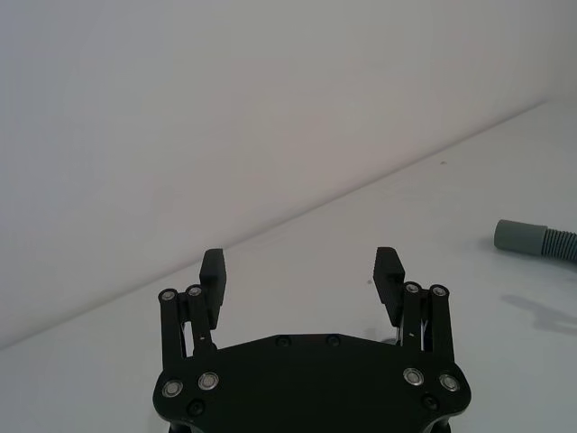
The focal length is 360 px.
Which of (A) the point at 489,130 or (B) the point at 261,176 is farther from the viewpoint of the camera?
(A) the point at 489,130

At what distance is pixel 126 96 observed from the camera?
1.066ft

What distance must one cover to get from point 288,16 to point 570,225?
370 mm

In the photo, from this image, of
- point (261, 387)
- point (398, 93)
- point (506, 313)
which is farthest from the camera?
point (398, 93)

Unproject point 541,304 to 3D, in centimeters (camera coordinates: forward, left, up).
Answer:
(28.7, -20.7, -7.1)

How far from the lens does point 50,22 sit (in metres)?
0.278

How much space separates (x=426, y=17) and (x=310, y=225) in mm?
324

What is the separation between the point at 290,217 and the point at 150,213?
186mm

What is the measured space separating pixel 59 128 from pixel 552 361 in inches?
16.84

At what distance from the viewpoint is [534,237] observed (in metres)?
0.319

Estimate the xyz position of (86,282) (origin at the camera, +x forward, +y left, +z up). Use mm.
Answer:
(366, 210, -68)

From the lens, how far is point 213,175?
0.399m

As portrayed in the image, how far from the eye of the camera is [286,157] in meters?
0.444

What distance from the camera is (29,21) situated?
0.890 ft

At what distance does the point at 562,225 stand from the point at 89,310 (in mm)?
513

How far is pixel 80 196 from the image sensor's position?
1.096 feet

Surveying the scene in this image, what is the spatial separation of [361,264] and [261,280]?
0.112 m

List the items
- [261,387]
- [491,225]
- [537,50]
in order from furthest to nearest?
[537,50]
[491,225]
[261,387]

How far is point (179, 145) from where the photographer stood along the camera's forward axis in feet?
1.204

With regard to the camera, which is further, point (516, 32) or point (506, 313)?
point (516, 32)

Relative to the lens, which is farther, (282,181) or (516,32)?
(516,32)

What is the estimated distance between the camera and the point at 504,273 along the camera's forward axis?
323 millimetres

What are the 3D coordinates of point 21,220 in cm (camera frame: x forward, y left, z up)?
(31.2, 23.7, -0.2)
